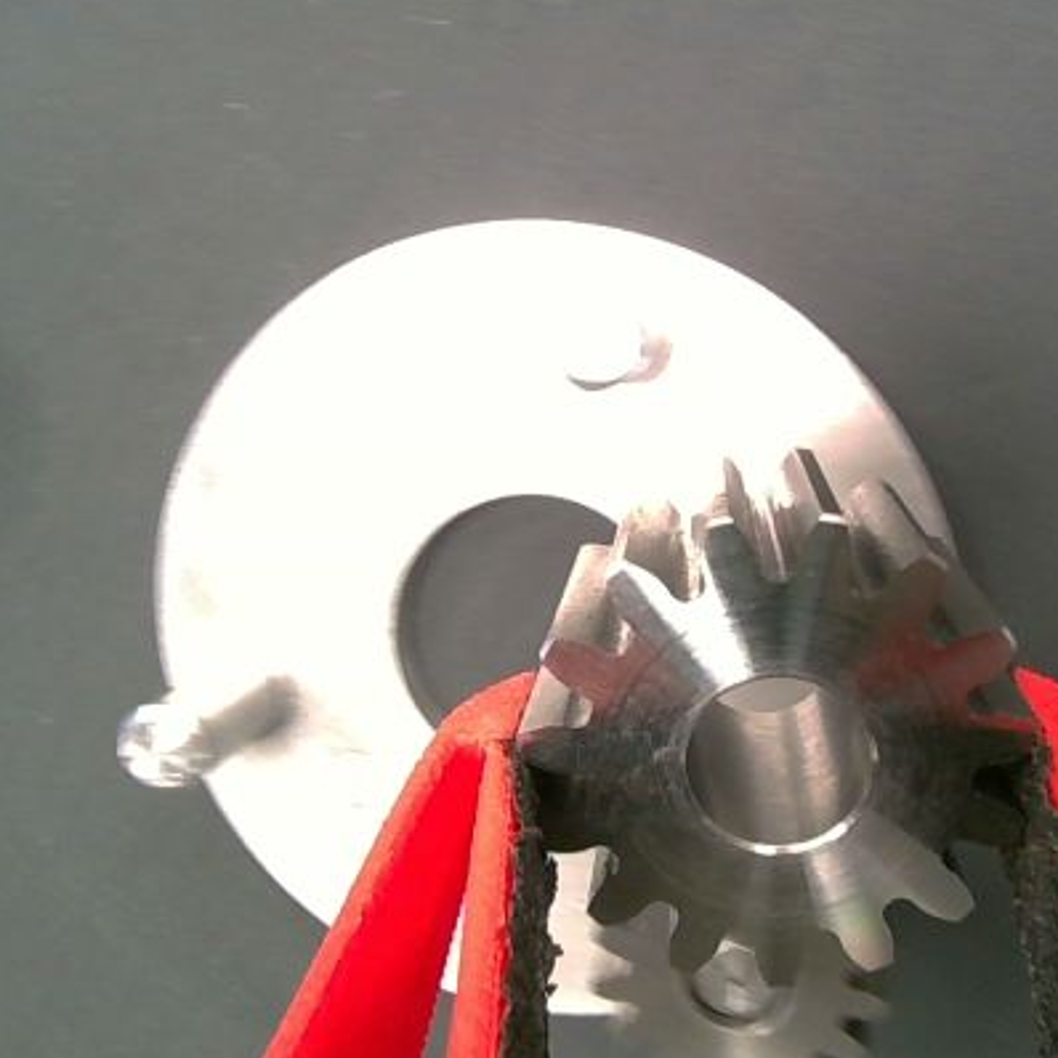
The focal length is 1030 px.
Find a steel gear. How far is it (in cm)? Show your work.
Location: (713, 1027)
Endpoints: (601, 984), (861, 1026)
Apparent size = √((861 − 601)² + (1026 − 984)²) = 263 px
Physical size ≈ 2.6 cm
Distance from the camera = focal length × physical size ÷ apparent size = 1030 × 2.6 ÷ 263 = 10.2 cm
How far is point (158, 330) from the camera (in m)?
0.18
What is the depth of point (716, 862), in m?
0.08
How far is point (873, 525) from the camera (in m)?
0.09
